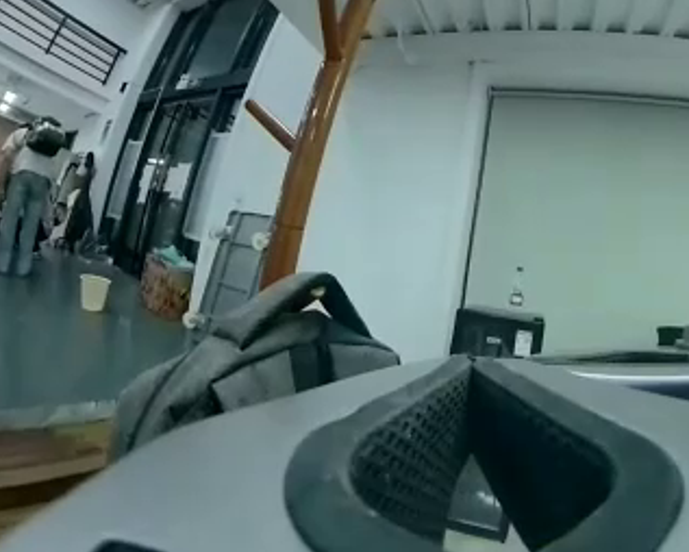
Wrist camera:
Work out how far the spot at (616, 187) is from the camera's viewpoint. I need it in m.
1.48m.

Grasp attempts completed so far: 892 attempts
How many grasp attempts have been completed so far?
892 attempts

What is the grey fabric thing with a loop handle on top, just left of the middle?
A backpack

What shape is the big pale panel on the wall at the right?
Rectangular

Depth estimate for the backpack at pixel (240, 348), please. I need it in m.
0.22m.

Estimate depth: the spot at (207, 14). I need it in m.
4.32m.

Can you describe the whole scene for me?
This is a tilted, wide-angle view of an indoor space with white walls, a dark floor and tall black-framed glass doors. A grey bag sits near a shiny brown wooden post, with the dark gripper jaws in front. In the background on the left, people are standing near the doors.

